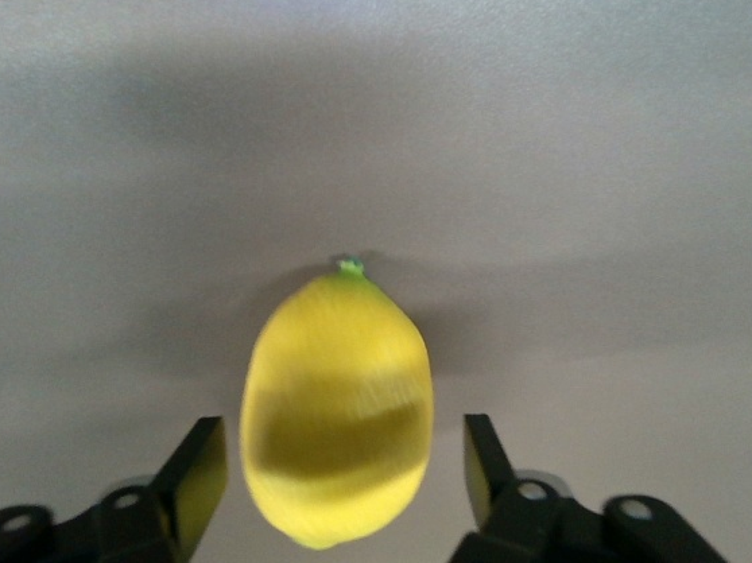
| the lemon at 336,438 depth value (inches) | 5.6 |
